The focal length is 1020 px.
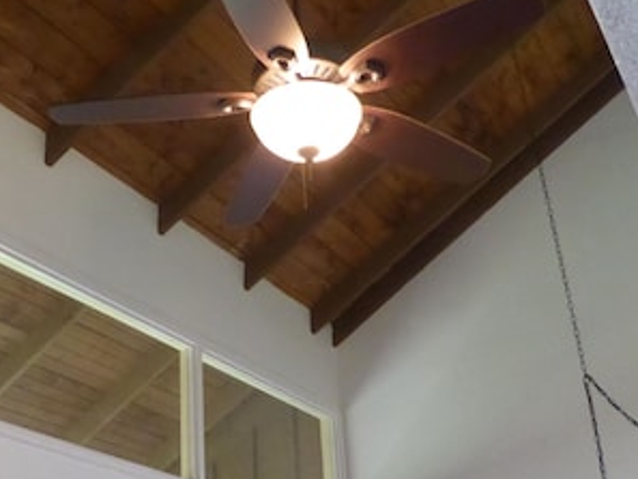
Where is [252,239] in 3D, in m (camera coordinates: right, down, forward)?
(-0.39, 0.00, 5.91)

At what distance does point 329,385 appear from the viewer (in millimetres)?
6518

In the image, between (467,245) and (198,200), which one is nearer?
(198,200)

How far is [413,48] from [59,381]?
7.87 ft

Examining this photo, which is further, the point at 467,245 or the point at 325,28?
the point at 467,245

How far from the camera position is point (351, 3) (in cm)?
497

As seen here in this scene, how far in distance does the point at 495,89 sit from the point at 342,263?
1432 millimetres

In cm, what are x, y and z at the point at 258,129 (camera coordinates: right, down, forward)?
(-17, -30, 285)

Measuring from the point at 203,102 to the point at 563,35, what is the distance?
3278 millimetres

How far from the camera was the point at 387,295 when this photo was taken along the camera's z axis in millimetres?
6618

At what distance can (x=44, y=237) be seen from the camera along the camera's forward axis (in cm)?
451

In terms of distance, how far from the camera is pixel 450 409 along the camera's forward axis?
615 centimetres

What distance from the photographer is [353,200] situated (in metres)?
6.04

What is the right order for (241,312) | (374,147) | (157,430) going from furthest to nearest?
(241,312) → (157,430) → (374,147)

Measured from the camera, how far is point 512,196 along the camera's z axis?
6428 millimetres

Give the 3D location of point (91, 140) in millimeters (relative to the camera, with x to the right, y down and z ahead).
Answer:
(-1093, -472, 4878)

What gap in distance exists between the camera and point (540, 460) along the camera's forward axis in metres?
5.75

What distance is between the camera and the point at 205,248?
5684 mm

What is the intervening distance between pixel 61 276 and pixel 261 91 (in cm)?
203

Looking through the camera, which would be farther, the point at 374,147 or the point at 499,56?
the point at 499,56

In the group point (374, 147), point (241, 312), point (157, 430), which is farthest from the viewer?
point (241, 312)

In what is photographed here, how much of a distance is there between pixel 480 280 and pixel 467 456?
3.60ft

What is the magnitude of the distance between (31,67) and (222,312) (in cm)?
182
